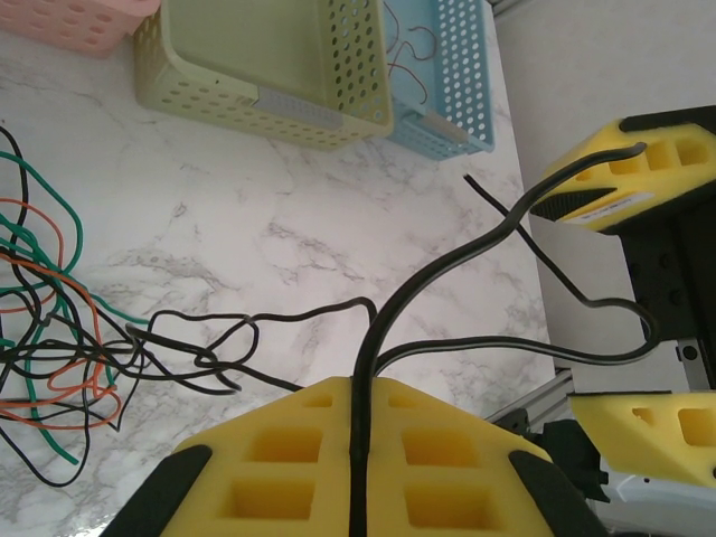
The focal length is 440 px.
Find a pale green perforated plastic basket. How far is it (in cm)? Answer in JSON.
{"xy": [286, 69], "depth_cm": 43.2}
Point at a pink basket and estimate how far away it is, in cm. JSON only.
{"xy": [87, 27], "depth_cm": 26.9}
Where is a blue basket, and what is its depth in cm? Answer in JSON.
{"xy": [433, 36], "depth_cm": 63.8}
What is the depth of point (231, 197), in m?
0.37
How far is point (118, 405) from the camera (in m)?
0.29
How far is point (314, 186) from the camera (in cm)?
44.1
